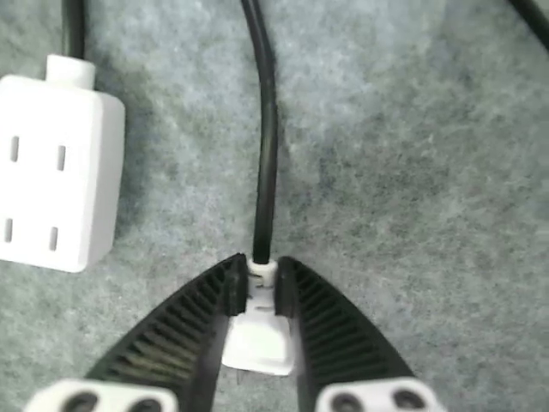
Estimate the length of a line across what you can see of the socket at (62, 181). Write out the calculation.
Physical span ≈ 5.4 cm
Edges: (62, 81), (62, 270)
Span in the image = 270 - 81 = 189 px
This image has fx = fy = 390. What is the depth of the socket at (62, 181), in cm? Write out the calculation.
Depth = focal length · physical span / span in the image = 390 · 5.4 / 189 = 11.1 cm
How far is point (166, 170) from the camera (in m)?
0.127
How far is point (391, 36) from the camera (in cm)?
11.3
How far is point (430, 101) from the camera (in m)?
0.118
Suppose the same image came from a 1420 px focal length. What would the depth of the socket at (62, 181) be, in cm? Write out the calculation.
Depth = focal length · physical span / span in the image = 1420 · 5.4 / 189 = 40.6 cm
